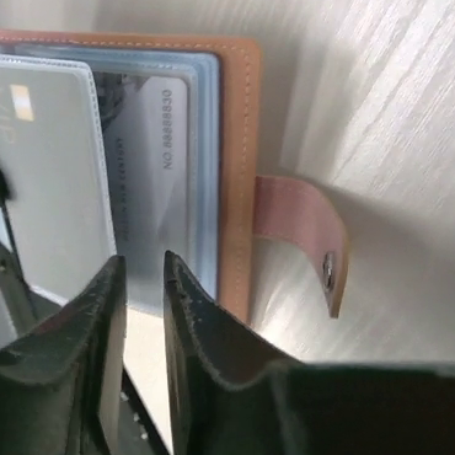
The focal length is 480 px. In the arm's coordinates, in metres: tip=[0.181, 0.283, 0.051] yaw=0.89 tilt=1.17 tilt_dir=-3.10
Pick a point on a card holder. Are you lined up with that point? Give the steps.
Card holder: pixel (236, 146)
Where the gripper would land if lowered straight down: (239, 250)
Error right in the picture ≈ 0.021 m
Error up in the picture ≈ 0.036 m
Picture right, in the arm's axes = (cos(yaw), sin(yaw)) = (cos(0.89), sin(0.89)) = (0.629, 0.777)
Picture up, in the arm's axes = (-sin(yaw), cos(yaw)) = (-0.777, 0.629)
Move = error right * picture right + error up * picture up = 0.021 * (0.629, 0.777) + 0.036 * (-0.777, 0.629) = (-0.015, 0.039) m
New position = tip + move = (0.181, 0.283) + (-0.015, 0.039) = (0.166, 0.322) m
Distance to move = sqrt((-0.015)^2 + 0.039^2) = 0.042 m
Lined up (within 0.02 m)? 0.042 >= 0.02, so no
